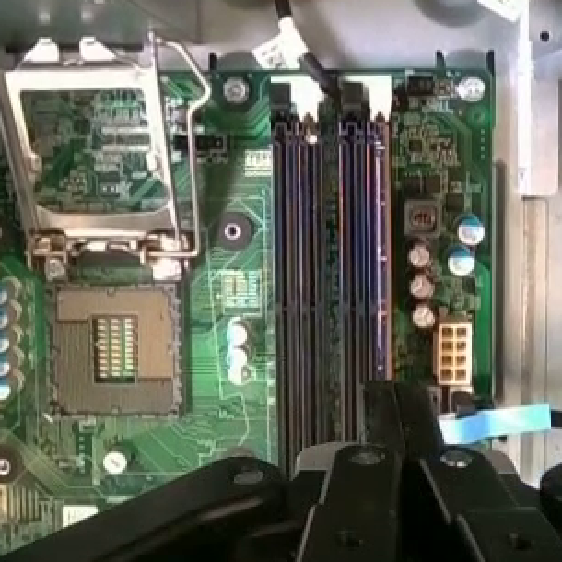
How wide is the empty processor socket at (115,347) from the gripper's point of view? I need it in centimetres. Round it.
4 centimetres
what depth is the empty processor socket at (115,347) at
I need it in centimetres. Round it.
23 centimetres
